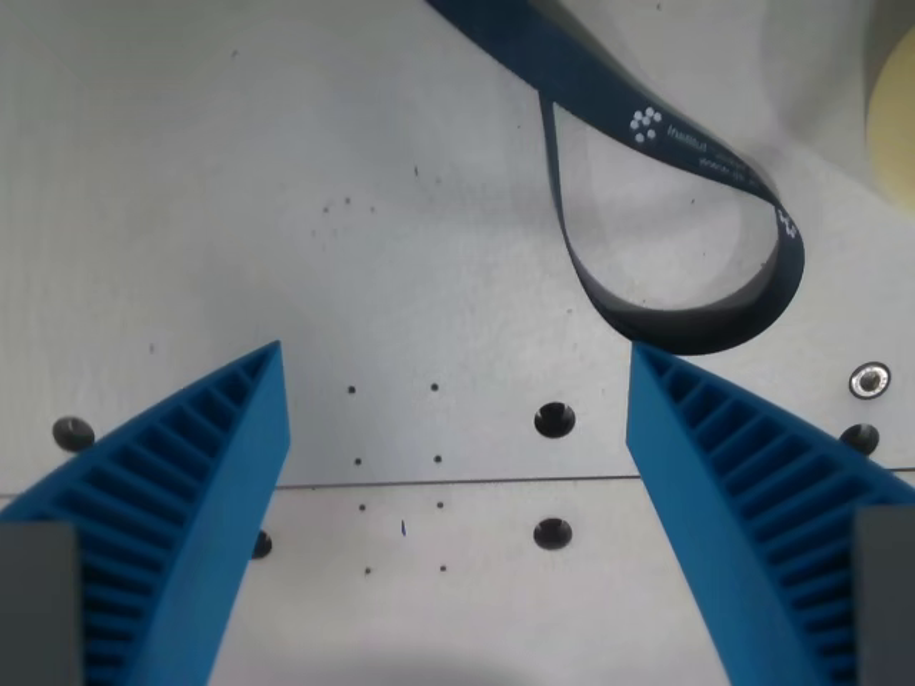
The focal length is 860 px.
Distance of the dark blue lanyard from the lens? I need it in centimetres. 30.3 centimetres
